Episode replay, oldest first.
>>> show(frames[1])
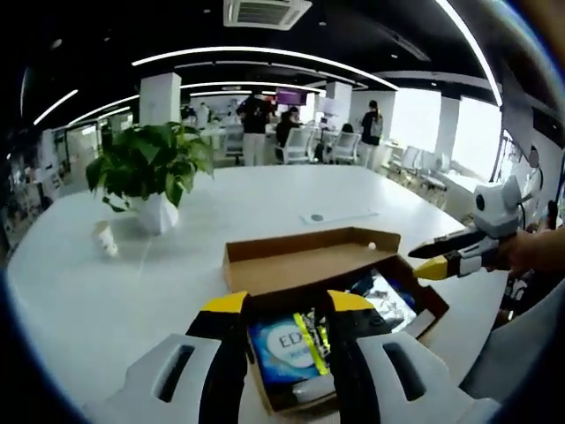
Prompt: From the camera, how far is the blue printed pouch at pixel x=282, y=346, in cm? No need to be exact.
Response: 20 cm.

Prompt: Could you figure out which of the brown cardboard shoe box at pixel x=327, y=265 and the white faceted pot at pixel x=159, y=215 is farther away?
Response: the white faceted pot

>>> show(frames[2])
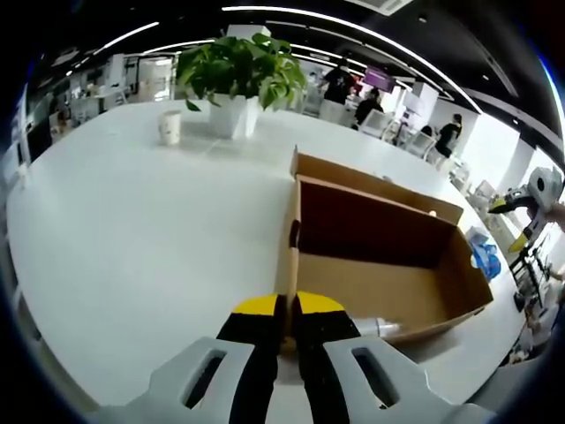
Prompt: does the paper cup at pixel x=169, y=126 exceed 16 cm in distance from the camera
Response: yes

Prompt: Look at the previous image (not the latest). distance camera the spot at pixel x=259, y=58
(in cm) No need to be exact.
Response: About 379 cm.

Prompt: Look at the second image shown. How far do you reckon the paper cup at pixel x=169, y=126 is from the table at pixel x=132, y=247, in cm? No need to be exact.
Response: It comes to 33 cm.

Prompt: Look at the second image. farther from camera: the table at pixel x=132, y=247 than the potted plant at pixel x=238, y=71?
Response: no

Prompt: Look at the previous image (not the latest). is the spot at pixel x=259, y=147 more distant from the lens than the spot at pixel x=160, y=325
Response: yes

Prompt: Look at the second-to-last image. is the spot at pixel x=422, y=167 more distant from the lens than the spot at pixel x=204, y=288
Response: yes

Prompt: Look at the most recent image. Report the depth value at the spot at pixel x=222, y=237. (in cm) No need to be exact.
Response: 23 cm from the camera.

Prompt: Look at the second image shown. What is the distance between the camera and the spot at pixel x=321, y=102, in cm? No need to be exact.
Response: 252 cm, roughly.

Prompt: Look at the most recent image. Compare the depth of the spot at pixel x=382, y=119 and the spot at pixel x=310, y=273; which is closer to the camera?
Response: The spot at pixel x=310, y=273 is in front.

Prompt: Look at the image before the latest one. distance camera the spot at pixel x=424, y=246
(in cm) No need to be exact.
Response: Depth: 23 cm.

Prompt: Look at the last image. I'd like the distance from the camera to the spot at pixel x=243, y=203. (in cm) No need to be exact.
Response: 29 cm, roughly.

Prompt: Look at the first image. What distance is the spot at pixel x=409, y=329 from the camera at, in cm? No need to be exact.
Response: Looks like 19 cm.

